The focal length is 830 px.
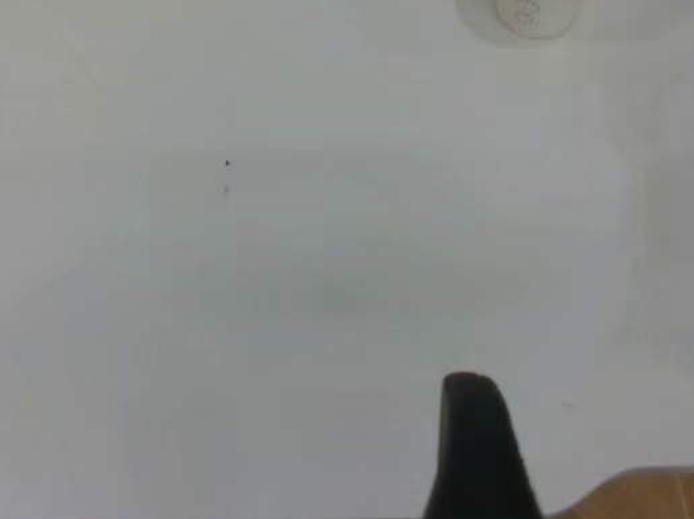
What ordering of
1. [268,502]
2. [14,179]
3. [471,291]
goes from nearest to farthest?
[268,502] → [471,291] → [14,179]

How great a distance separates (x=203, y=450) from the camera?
18.48 inches

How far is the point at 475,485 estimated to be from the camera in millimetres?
95

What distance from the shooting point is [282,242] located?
20.64 inches

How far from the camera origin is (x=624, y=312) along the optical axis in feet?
1.648

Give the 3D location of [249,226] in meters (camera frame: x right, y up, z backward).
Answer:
(-0.063, 0.021, -0.530)

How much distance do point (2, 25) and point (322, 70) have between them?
23.7 cm

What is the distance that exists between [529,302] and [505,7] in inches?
8.44

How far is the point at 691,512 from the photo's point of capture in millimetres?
1243

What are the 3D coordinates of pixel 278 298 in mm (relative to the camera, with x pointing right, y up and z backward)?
(-42, -24, -508)

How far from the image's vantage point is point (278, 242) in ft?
1.720

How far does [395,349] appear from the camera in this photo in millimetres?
494

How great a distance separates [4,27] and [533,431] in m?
0.460

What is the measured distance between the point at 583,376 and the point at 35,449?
1.035ft

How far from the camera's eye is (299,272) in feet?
1.691

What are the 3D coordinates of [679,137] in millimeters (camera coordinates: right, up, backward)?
(220, 81, -555)

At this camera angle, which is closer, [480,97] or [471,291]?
[471,291]

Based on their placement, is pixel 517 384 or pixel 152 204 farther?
pixel 152 204

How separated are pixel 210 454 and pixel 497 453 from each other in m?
0.388

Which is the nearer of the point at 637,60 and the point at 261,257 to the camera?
the point at 261,257

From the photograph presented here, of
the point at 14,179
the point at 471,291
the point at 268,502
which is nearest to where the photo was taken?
the point at 268,502

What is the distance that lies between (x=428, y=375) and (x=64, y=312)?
22.3 cm

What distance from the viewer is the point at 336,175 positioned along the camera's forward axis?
545 mm
